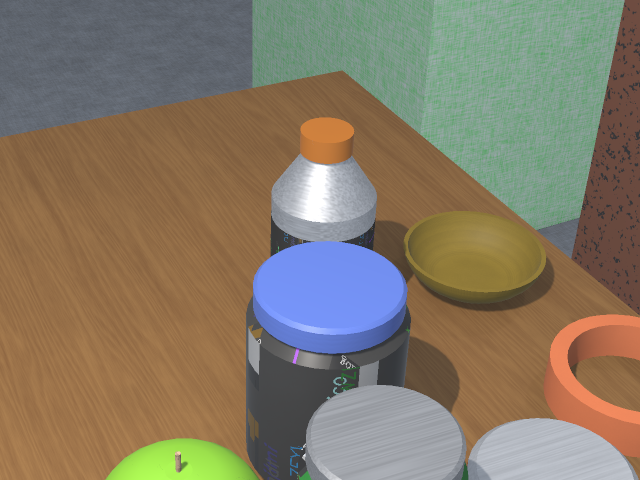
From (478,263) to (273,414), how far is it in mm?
250

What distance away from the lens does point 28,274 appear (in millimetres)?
706

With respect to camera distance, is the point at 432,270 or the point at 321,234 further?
the point at 432,270

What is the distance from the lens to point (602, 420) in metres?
0.585

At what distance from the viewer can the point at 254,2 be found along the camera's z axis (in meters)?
2.586

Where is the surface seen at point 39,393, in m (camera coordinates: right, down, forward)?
(-0.159, 0.087, 0.613)

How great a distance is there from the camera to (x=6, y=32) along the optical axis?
311.5 cm

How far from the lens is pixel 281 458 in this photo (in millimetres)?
540

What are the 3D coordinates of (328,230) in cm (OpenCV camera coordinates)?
(0.5, -0.5, 60.2)

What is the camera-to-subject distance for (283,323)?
1.631 feet

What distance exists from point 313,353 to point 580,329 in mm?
212

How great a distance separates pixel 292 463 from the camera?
53.8cm

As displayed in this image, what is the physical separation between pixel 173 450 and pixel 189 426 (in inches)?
4.67

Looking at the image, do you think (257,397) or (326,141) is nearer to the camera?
(257,397)

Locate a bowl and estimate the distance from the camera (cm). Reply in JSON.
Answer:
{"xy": [474, 256], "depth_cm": 73.6}

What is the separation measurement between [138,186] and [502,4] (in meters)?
1.322

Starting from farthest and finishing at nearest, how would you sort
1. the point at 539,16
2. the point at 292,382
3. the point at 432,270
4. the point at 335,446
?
the point at 539,16
the point at 432,270
the point at 292,382
the point at 335,446

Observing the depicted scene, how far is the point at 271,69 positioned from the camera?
2.590 meters
